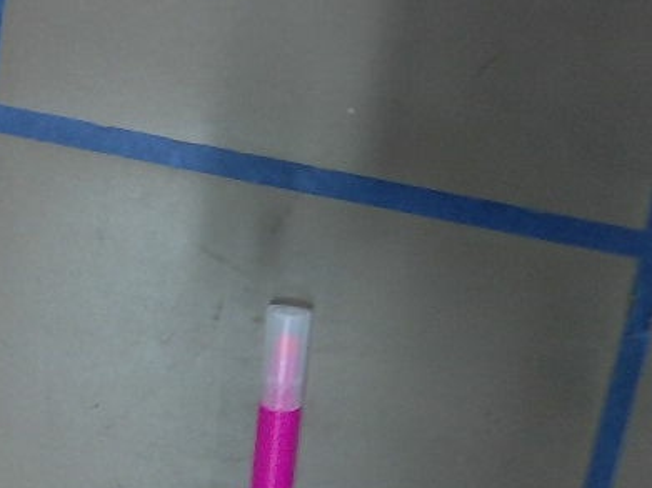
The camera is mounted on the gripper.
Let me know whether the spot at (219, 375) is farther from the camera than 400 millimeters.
no
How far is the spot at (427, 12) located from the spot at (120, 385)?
171 millimeters
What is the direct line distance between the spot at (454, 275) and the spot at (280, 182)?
69 millimeters
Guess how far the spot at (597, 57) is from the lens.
264 millimeters
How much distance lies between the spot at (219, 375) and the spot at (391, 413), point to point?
64 millimeters
